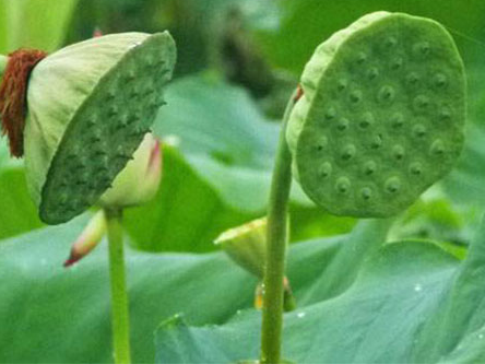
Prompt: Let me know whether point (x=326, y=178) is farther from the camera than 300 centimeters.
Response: nope

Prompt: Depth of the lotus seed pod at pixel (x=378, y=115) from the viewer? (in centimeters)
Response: Estimated at 141.5 centimeters.

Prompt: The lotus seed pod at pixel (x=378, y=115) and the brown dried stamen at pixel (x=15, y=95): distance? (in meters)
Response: Straight line: 0.201 meters.

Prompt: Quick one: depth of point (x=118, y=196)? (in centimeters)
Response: It's about 175.4 centimeters away.

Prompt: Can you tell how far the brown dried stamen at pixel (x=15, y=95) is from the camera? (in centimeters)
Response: Close to 150.2 centimeters.

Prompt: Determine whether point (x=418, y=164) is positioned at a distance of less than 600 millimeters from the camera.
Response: nope

